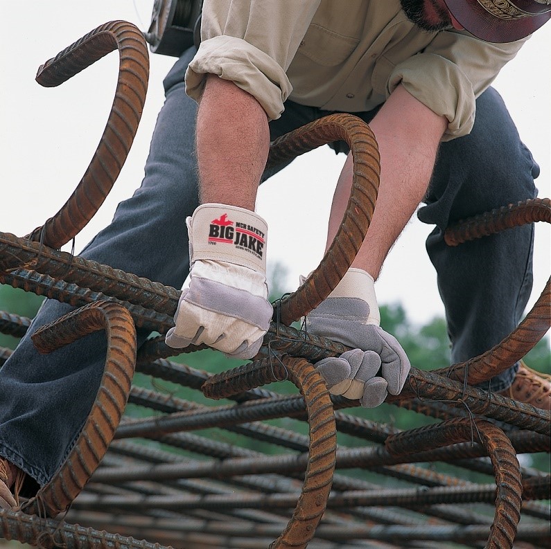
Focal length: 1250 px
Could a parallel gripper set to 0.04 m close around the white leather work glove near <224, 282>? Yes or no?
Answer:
no
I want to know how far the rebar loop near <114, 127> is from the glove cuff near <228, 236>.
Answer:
approximately 0.21 m
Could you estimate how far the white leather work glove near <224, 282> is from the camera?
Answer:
approximately 1.69 m
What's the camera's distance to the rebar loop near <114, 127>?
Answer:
approximately 1.66 m
